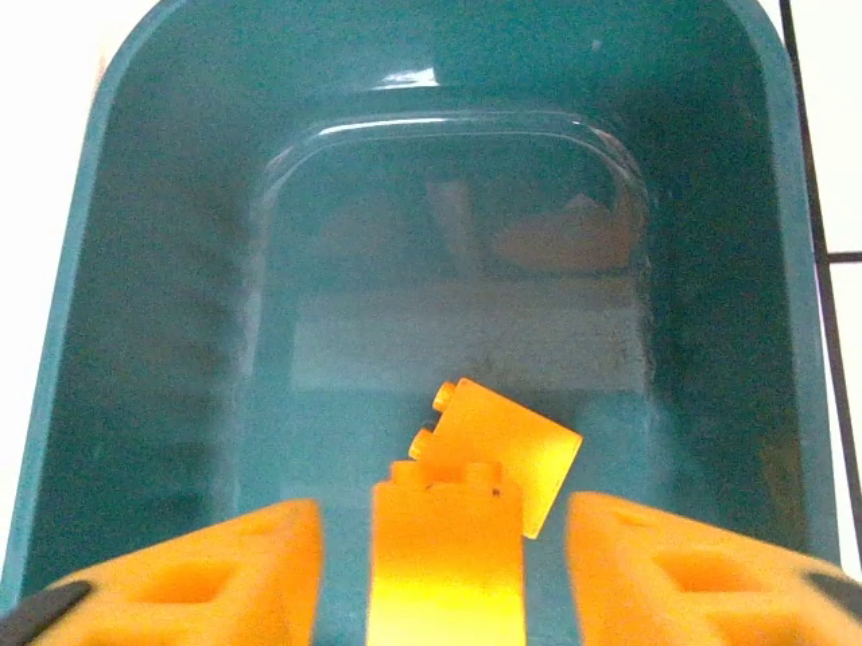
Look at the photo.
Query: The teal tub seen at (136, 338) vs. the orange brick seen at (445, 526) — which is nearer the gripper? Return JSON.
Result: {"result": "orange brick"}
